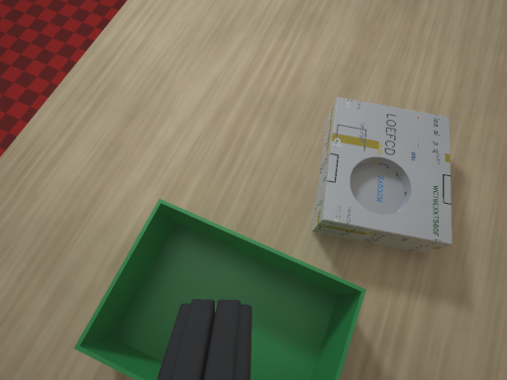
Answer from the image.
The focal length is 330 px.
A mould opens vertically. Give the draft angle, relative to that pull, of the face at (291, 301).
About 90 degrees.
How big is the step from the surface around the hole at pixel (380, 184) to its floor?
About 11 millimeters.
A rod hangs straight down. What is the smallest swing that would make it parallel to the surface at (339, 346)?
About 0 degrees.
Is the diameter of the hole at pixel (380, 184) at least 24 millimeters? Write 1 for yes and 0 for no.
1
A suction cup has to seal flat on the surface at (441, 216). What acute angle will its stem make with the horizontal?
About 90 degrees.
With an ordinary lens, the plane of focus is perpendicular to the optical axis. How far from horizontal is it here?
About 20 degrees.
